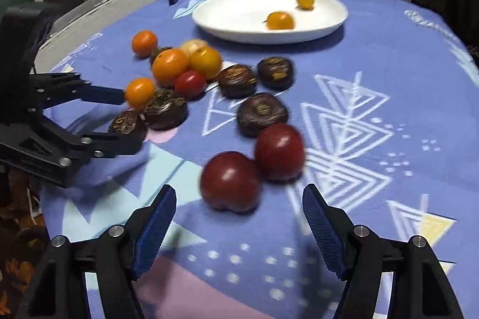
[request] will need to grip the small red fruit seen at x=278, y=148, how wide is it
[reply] About 33 millimetres.
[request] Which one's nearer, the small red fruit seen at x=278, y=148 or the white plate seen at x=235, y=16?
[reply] The small red fruit.
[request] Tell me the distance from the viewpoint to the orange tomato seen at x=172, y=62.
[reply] About 218 millimetres.
